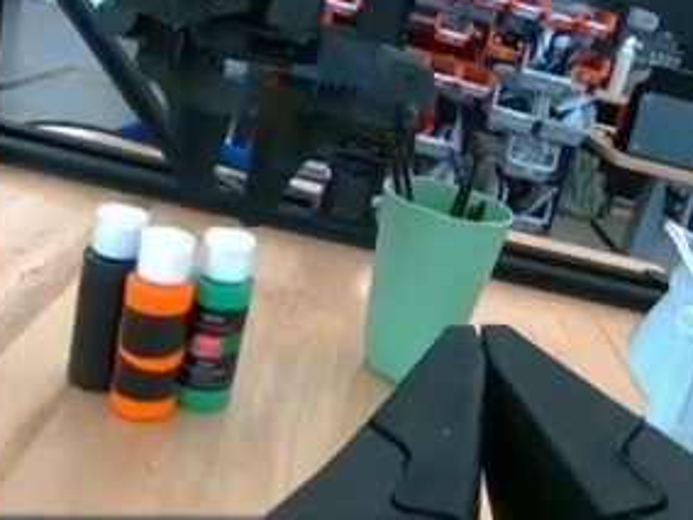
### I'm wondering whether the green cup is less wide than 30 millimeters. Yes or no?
no

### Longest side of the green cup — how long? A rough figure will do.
close to 135 millimeters

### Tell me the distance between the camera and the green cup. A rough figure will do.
It's roughly 487 millimeters from the lens.

